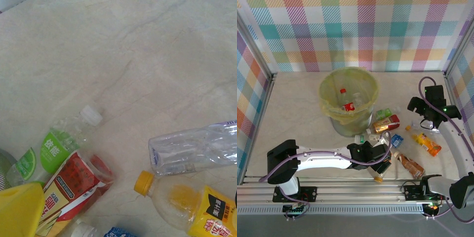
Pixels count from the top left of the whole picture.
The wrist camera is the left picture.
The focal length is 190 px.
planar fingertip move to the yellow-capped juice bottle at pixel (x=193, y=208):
2.5 inches right, 4.5 inches down
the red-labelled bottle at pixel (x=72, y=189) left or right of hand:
Left
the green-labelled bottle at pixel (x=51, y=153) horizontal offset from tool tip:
4.8 inches left
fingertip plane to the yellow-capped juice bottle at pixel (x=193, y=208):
3.3 inches
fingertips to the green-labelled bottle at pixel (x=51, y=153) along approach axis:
6.0 inches
